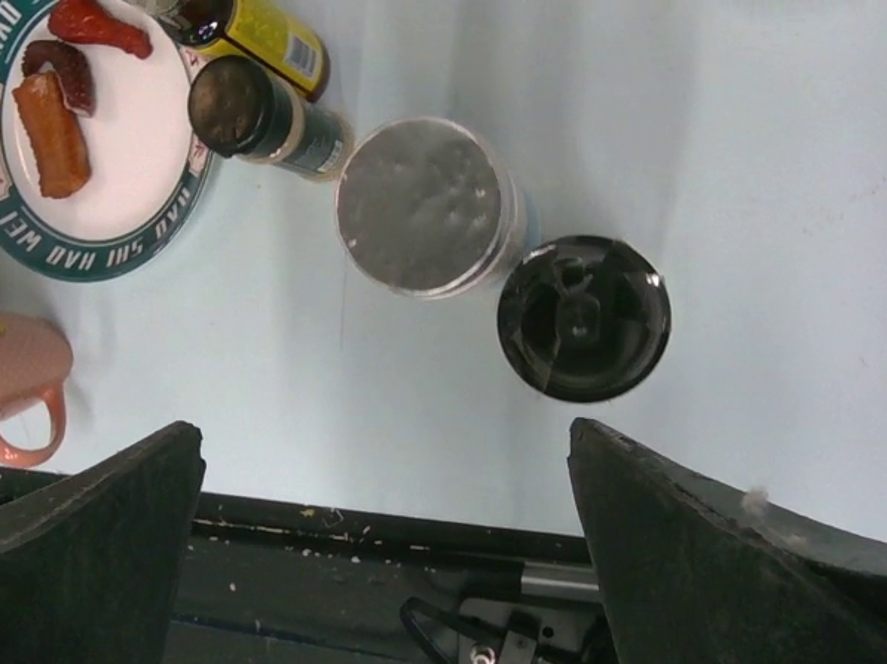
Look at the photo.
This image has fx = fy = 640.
<question>Listing the black-lidded grinder and the silver-lidded shaker by position from left to right, someone accidentally reversed the order. Which ended up last, the black-lidded grinder or the silver-lidded shaker? Answer in JSON.</question>
<answer>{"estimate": "the silver-lidded shaker"}</answer>
<question>To make more packing room between the gripper and the black-lidded grinder, which direction should the black-lidded grinder be pushed, as seen from the camera, left or right? Answer in JSON.</question>
<answer>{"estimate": "right"}</answer>
<question>In pixel coordinates with the origin at the top-left and y increasing downward, which has the larger y value: the silver-lidded shaker or the black-lidded grinder? Answer in JSON.</question>
<answer>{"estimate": "the black-lidded grinder"}</answer>
